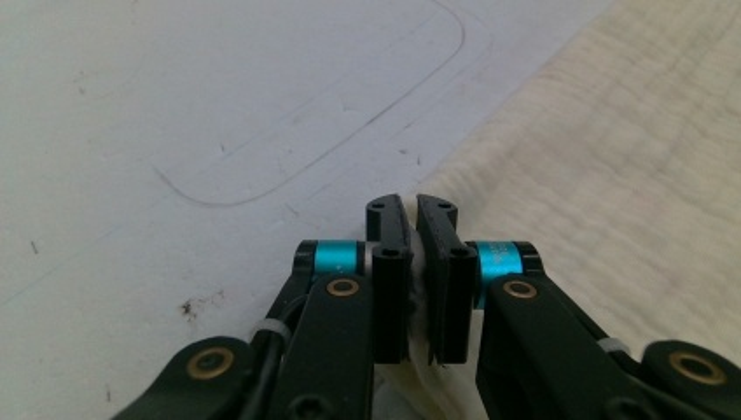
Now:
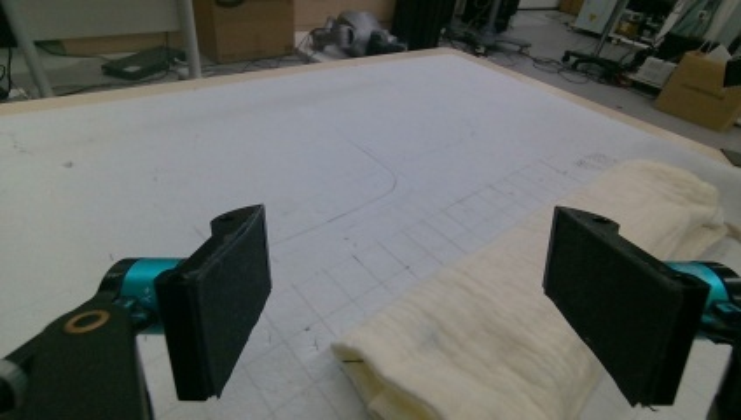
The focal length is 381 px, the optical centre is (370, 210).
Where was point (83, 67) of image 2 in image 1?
out of view
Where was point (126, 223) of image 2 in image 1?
[51, 179]
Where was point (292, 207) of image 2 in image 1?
[305, 106]
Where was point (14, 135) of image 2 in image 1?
out of view
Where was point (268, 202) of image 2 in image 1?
[265, 103]
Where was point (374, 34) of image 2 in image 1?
out of view
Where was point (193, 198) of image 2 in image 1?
[147, 117]
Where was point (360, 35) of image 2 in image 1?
out of view
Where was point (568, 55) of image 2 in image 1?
out of view
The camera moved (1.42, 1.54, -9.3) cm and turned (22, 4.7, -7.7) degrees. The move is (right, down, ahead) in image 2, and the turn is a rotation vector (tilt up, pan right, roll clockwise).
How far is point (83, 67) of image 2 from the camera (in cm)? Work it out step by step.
Match in image 1: out of view, so can't triangulate
Depth ≈ 192.4 cm
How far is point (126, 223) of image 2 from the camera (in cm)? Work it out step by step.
Match in image 1: (51, 179)
Lens distortion: small
Corrected for the turn = (51, 179) rotated by (-22, -4.7, 7.7) degrees = (-17, 281)
Disparity in x = -17 − 126 = -143 px
Pixels from centre = -17 − 370 = -387 px
Depth = (focal length × move right − pixels from centre × move ahead) ÷ disparity = (381 × 1.42 − (-387) × (-9.3)) ÷ (-143) = (541.02 − 3599.1) ÷ (-143) = -3058.08 ÷ (-143) = 21.4 cm
